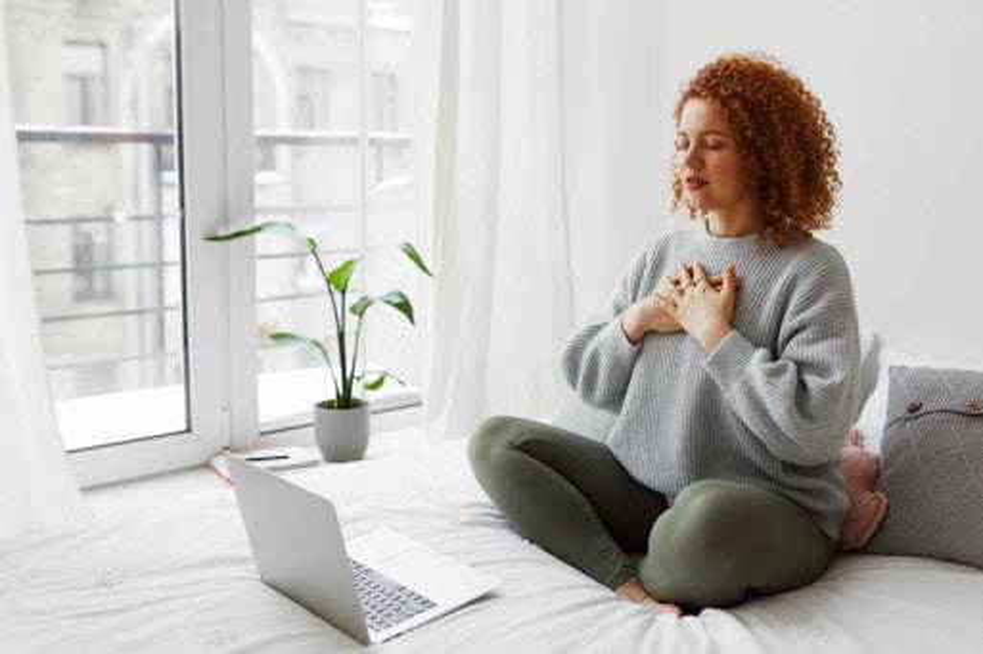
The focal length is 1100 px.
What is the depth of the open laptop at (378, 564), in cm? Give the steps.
Opposite edges: (225, 459), (494, 588)
Real span ≈ 40.2 cm
Span in pixels = √((494 - 225)² + (588 - 459)²) = 298 px
Distance = focal length · real span / span in pixels = 1100 · 40.2 / 298 = 148.4 cm
